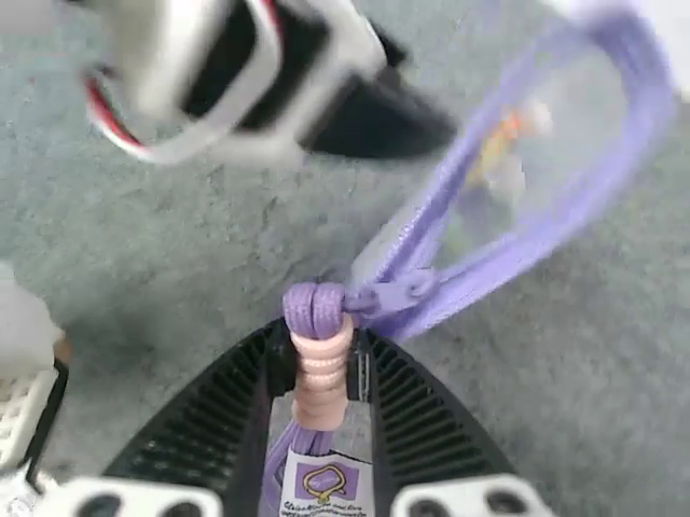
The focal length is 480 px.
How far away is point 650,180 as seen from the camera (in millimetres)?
402

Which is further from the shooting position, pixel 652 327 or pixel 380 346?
pixel 652 327

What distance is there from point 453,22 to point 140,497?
0.478 metres

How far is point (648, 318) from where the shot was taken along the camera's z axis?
348 millimetres

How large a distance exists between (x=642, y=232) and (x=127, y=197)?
384 millimetres

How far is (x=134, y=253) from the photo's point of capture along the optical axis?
0.324 meters

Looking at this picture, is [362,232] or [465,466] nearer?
[465,466]

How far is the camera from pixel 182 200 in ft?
1.132

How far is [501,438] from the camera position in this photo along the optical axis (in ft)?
0.987

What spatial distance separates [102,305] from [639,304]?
1.203 ft

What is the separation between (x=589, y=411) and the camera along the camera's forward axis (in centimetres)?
31.4

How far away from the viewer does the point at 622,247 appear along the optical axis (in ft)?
1.219

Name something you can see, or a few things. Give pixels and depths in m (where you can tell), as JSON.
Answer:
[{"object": "thick purple zipper tape", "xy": [561, 205]}, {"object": "small purple-printed label", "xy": [318, 479], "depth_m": 0.132}]

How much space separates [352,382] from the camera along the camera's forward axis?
0.110m

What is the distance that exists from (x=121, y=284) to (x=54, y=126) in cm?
14.2

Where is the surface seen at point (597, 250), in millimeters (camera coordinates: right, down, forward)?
(182, -7, 367)

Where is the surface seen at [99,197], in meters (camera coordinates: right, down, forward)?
(-0.177, -0.043, 0.338)

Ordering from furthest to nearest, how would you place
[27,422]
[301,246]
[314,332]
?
[301,246] → [27,422] → [314,332]
